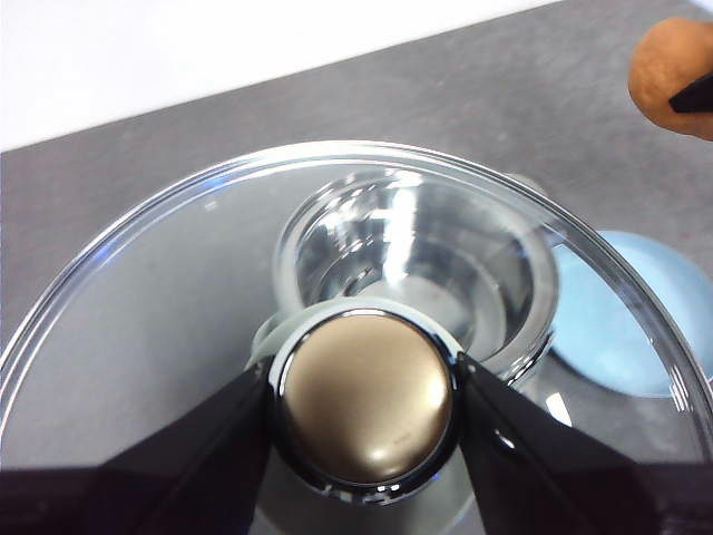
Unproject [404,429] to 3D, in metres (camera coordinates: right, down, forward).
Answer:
(0.008, 0.033, 0.103)

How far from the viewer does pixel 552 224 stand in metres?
0.192

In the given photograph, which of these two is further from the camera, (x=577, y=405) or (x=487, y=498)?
(x=577, y=405)

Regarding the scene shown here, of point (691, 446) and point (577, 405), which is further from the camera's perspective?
point (577, 405)

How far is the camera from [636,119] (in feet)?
2.446

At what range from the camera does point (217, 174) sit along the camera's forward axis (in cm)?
18.6

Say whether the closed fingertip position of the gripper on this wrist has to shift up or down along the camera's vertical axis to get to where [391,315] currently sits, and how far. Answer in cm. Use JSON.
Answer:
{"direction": "up", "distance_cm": 1.9}

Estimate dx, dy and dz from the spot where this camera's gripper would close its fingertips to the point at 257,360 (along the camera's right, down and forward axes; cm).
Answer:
(-2.8, -0.6, 0.5)

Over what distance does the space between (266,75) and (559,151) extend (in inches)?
18.41

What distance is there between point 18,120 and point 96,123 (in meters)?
0.097

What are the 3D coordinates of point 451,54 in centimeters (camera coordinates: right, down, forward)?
(14.6, -35.9, 85.1)

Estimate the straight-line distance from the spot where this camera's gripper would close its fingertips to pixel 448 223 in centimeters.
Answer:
9.8

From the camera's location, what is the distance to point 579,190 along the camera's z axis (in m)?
0.664

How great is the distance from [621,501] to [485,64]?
869 mm

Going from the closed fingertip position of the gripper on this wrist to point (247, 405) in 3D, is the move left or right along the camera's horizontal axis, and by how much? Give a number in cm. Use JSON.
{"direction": "left", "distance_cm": 2.4}

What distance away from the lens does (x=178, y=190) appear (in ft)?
0.593

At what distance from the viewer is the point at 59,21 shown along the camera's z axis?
2.058ft

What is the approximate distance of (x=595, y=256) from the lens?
18.5 centimetres

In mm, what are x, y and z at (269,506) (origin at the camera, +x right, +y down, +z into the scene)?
(-22, 56, 119)

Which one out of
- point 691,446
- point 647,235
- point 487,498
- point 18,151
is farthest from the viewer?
point 18,151

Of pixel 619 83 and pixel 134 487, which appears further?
pixel 619 83

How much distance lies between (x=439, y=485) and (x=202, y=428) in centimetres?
6.3

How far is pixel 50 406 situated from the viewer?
484 millimetres

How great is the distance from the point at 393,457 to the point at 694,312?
1.840ft

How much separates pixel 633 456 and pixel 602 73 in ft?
2.009

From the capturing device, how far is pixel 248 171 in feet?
0.621

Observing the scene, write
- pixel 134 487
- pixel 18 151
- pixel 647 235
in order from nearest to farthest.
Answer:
pixel 134 487
pixel 647 235
pixel 18 151
